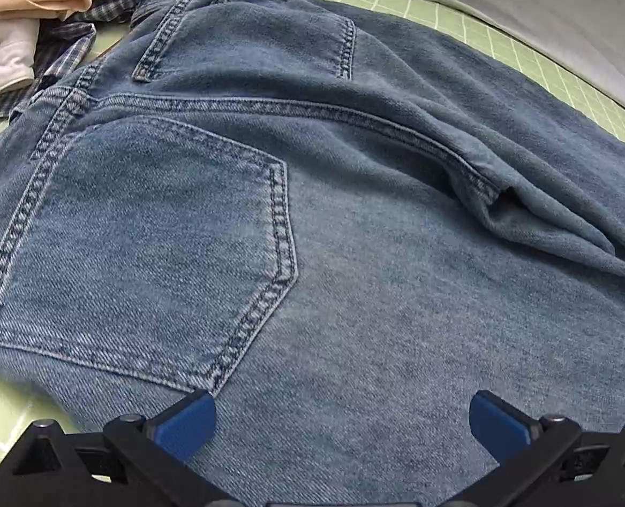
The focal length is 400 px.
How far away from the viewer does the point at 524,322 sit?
19.3 centimetres

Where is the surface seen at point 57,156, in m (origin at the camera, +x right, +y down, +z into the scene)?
(-0.127, -0.051, 0.165)

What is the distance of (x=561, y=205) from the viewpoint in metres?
0.22

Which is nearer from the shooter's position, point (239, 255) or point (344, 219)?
point (239, 255)

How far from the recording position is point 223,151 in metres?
0.20

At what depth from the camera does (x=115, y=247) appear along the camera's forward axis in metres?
0.16

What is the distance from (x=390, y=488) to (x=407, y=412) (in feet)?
0.11

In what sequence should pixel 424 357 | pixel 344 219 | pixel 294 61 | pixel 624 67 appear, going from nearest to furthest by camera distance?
pixel 424 357 → pixel 344 219 → pixel 294 61 → pixel 624 67

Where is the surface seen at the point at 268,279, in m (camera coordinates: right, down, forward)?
(-0.019, 0.011, 0.172)

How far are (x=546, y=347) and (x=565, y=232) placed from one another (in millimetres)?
80

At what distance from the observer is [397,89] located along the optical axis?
268 millimetres

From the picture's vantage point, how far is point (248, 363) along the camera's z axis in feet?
0.50

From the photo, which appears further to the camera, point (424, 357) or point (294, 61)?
point (294, 61)

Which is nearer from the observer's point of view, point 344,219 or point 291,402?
point 291,402

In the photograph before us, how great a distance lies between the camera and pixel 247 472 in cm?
13.1

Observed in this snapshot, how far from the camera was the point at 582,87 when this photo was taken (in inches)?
17.39

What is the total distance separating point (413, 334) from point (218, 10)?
258 millimetres

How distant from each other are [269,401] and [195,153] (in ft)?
0.41

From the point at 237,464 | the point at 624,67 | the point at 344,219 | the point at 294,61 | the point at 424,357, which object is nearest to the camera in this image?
the point at 237,464

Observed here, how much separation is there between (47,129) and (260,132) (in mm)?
128

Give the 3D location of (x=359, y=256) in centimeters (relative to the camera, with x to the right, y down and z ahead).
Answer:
(2.2, 0.1, 18.9)

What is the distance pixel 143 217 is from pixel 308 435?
121 mm

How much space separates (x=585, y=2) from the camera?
0.39 meters
